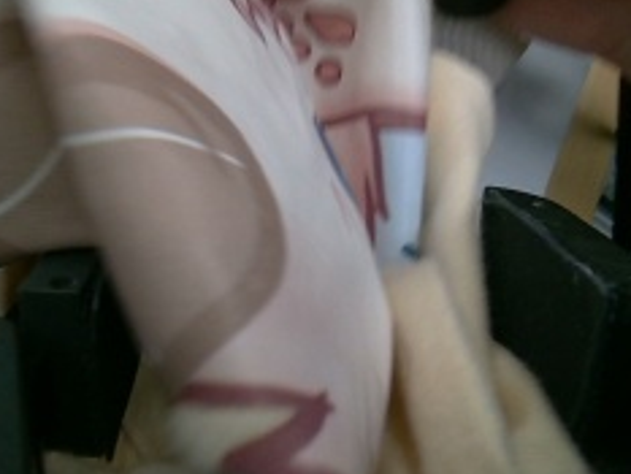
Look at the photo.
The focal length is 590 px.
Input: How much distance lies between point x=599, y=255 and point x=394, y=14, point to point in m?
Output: around 0.050 m
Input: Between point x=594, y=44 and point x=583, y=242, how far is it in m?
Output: around 0.137 m
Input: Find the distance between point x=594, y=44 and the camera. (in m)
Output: around 0.199 m
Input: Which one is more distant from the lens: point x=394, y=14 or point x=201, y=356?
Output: point x=394, y=14
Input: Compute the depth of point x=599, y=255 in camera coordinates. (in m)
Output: around 0.084 m
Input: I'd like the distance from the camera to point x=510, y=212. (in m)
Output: around 0.101 m
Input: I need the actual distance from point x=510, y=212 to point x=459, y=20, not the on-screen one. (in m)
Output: around 0.130 m
